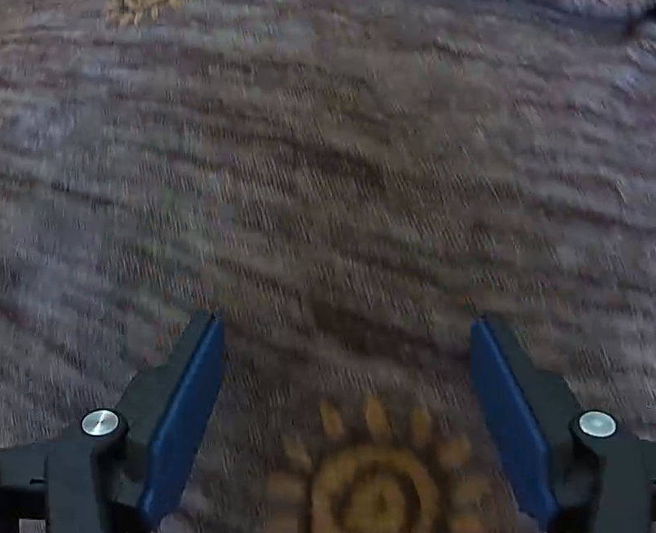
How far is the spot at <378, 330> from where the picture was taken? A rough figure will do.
Its depth is about 0.13 m.

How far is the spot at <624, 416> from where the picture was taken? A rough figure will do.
Its depth is about 0.11 m.

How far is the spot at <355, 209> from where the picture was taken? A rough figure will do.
Its depth is about 0.14 m.

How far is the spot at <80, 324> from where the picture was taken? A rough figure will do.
Its depth is about 0.14 m.

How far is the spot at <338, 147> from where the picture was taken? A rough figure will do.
Its depth is about 0.15 m.

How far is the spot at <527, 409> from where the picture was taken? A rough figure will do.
Its depth is about 0.08 m.

